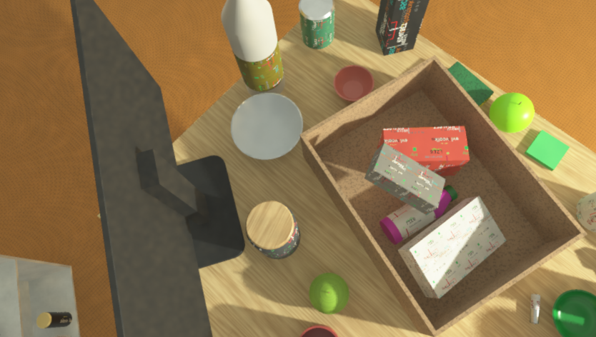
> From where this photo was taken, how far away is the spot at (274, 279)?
81.1 centimeters
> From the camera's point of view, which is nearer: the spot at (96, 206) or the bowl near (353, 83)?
The bowl near (353, 83)
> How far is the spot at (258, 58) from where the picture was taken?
77.5 centimeters
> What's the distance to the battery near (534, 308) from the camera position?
75.2 centimeters
